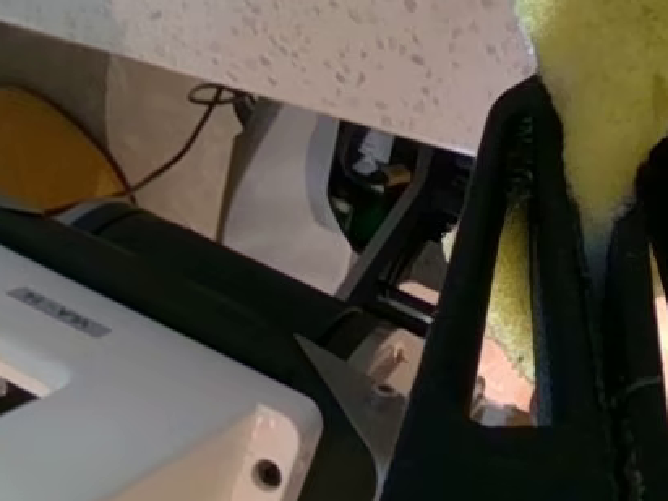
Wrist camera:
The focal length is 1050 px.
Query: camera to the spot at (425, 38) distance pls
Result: 27.6cm
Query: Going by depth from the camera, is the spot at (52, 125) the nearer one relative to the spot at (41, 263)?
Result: No
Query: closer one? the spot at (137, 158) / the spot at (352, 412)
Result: The spot at (352, 412)
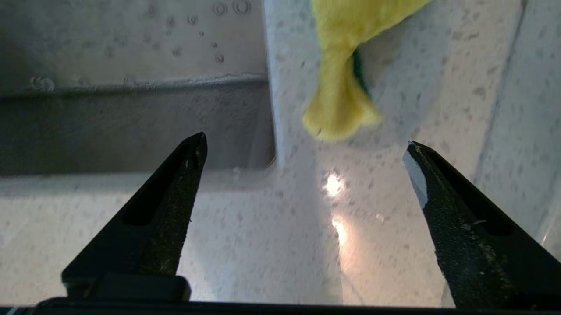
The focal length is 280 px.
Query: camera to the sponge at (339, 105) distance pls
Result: 11.1cm
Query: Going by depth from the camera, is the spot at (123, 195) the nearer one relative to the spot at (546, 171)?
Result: No
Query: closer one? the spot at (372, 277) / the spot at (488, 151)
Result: The spot at (488, 151)
